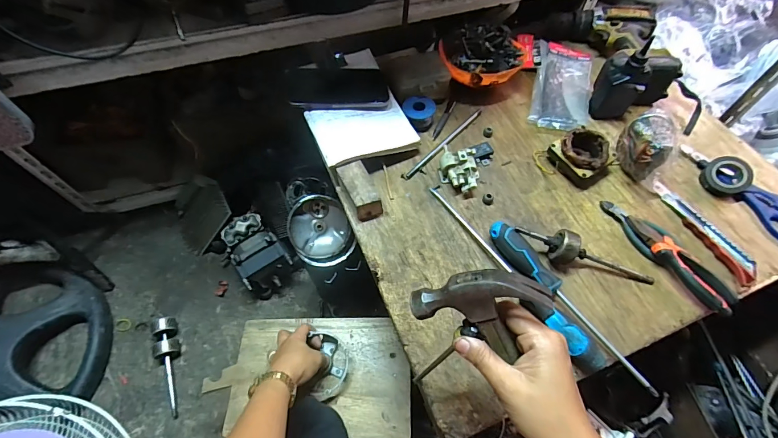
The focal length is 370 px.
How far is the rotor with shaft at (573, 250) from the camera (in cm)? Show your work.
Endpoints: (514, 227), (654, 283)
Actual size ≈ 19.7 cm
Size in the image = √((654 - 514)² + (283 - 227)²) = 151 px
Depth = focal length × actual size / size in the image = 370 × 19.7 / 151 = 48.3 cm
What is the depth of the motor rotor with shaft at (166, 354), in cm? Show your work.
Endpoints: (168, 316), (174, 419)
Actual size ≈ 20.0 cm
Size in the image = √((174 - 168)² + (419 - 316)²) = 103 px
Depth = focal length × actual size / size in the image = 370 × 20.0 / 103 = 71.8 cm
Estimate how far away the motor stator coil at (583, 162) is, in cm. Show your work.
Endpoints: (560, 173), (606, 138)
Actual size ≈ 8.9 cm
Size in the image = √((606 - 560)² + (173 - 138)²) = 58 px
Depth = focal length × actual size / size in the image = 370 × 8.9 / 58 = 56.8 cm
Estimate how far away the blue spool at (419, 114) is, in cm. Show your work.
Endpoints: (419, 96), (419, 132)
Actual size ≈ 6.0 cm
Size in the image = 132 - 96 = 36 px
Depth = focal length × actual size / size in the image = 370 × 6.0 / 36 = 61.7 cm
